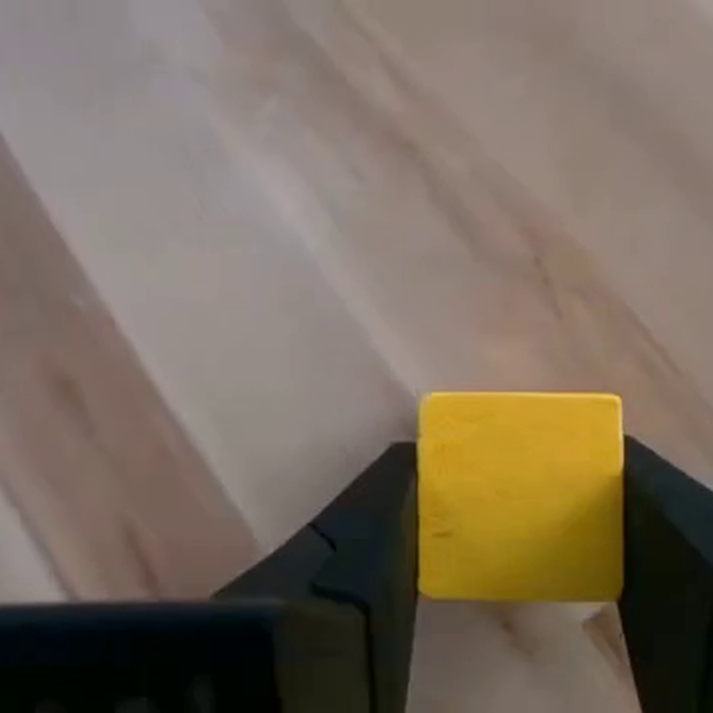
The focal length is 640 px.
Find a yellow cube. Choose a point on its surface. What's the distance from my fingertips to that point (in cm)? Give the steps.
Where the fingertips would meet: at (507, 467), depth: about 10.9 cm
Yellow cube: at (521, 454), depth: about 9.2 cm
Ahead = object depth - fingertip depth = 9.2 - 10.9 = -1.7 cm
Right of the fingertips: about 0.0 cm
Down from the fingertips: about -0.5 cm
Straight-line distance = sqrt(ahead^2 + right^2 + down^2) = sqrt((-1.7)^2 + 0.0^2 + (-0.5)^2) = 1.8 cm
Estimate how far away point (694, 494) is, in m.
0.083
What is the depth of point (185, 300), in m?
0.141
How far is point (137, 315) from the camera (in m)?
0.143
